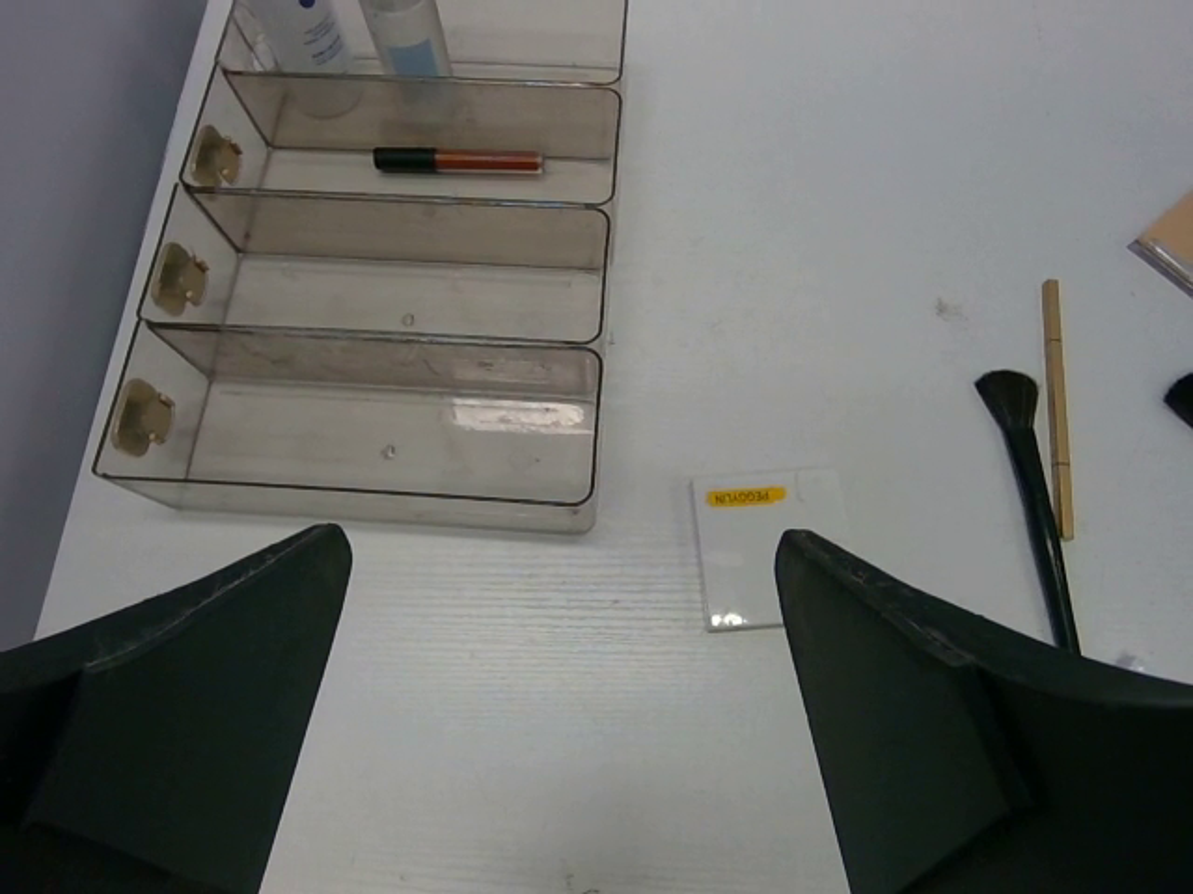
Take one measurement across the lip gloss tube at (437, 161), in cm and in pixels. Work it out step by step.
Real size ≈ 10.2 cm
Edge pixels: (373, 161), (543, 161)
Size in the image = 543 - 373 = 170 px
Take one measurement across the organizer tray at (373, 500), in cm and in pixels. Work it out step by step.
Real size ≈ 23.5 cm
Edge pixels: (109, 412), (595, 441)
Size in the image = √((595 - 109)² + (441 - 412)²) = 487 px
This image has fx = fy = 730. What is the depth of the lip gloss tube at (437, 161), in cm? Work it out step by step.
Distance = focal length · real size / size in the image = 730 · 10.2 / 170 = 43.8 cm
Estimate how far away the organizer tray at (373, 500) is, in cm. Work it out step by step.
Distance = focal length · real size / size in the image = 730 · 23.5 / 487 = 35.2 cm
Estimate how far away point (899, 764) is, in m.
0.093
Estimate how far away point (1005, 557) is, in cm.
36.2
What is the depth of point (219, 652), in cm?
9.9
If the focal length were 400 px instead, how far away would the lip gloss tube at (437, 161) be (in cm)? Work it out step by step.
Distance = focal length · real size / size in the image = 400 · 10.2 / 170 = 24.0 cm
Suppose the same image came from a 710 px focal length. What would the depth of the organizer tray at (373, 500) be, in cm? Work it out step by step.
Distance = focal length · real size / size in the image = 710 · 23.5 / 487 = 34.3 cm
